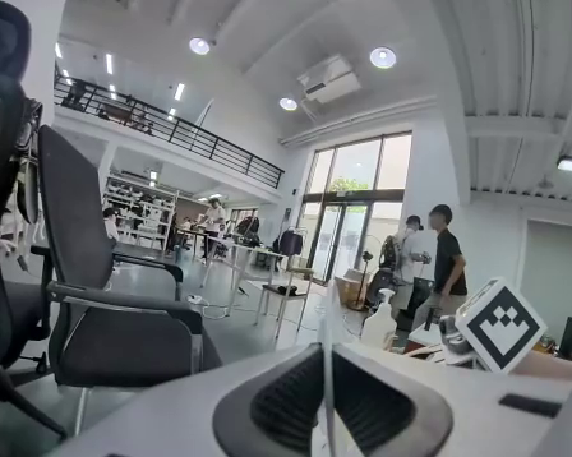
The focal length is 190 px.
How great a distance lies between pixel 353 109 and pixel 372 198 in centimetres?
261.7

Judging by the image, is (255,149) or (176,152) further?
(255,149)

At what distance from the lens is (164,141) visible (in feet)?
14.760

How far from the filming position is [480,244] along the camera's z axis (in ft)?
7.518

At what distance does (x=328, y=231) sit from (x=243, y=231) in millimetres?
3393

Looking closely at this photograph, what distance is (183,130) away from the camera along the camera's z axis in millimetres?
4894

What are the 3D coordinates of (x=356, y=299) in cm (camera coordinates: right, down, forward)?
(137.6, 140.2, 343.7)

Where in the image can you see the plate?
[327,369]

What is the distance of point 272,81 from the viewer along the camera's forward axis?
16.319 ft

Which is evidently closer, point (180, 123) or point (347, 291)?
point (347, 291)

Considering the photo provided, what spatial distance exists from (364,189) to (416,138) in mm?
1805

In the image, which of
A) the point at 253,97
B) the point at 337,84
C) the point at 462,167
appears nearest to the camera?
the point at 462,167

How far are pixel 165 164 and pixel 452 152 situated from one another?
237.37 inches

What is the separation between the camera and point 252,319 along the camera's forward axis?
1.952m

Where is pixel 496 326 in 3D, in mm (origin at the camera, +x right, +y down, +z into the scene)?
(166, 76, 85)

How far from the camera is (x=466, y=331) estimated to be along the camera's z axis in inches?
3.97

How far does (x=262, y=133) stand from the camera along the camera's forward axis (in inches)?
242.63

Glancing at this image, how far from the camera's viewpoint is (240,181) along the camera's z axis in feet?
19.786
